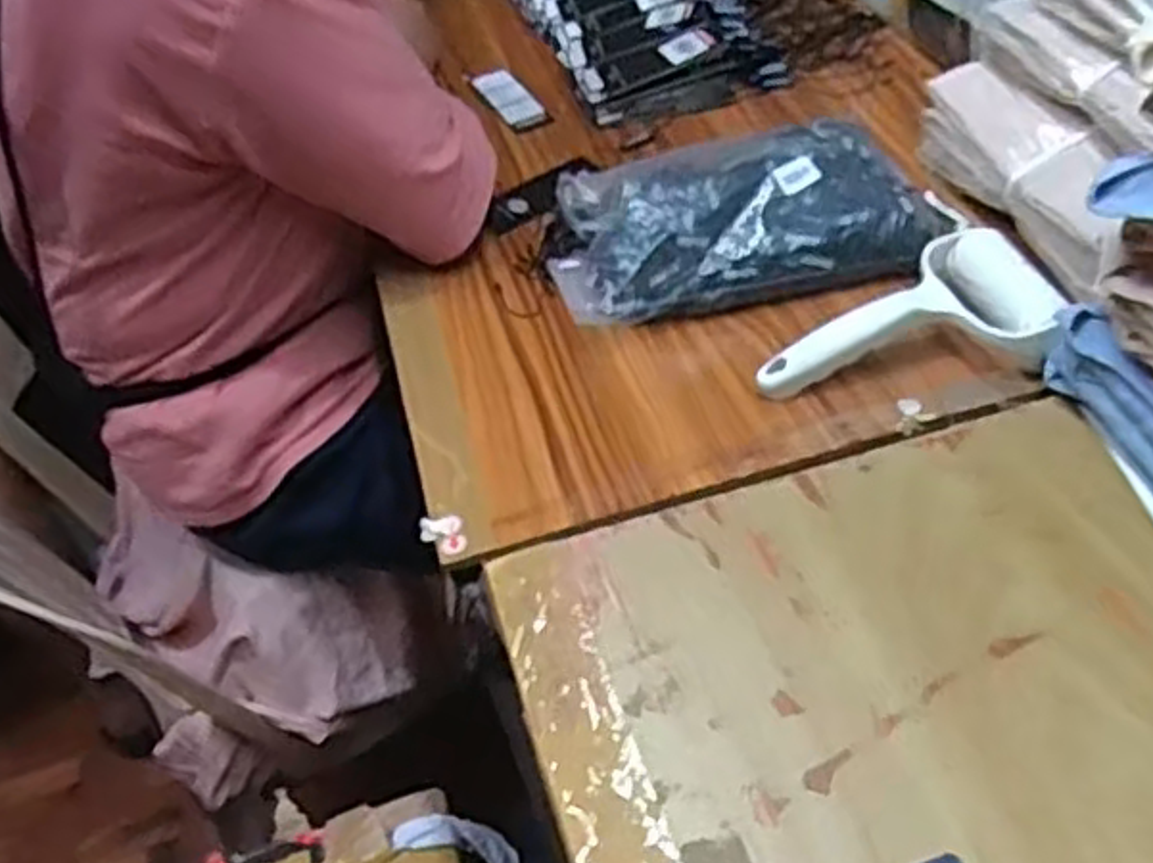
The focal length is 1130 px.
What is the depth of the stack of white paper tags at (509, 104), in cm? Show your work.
Opposite edges: (482, 73), (535, 128)
Physical size ~ 6.8 cm
Apparent size = sqrt((535 - 482)**2 + (128 - 73)**2) = 76 px
Distance = focal length * physical size / apparent size = 1130 * 6.8 / 76 = 101.1 cm
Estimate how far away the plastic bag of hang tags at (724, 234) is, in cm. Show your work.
Opposite edges: (546, 267), (929, 194)
Physical size ~ 27.2 cm
Apparent size = sqrt((929 - 546)**2 + (267 - 194)**2) = 390 px
Distance = focal length * physical size / apparent size = 1130 * 27.2 / 390 = 78.8 cm
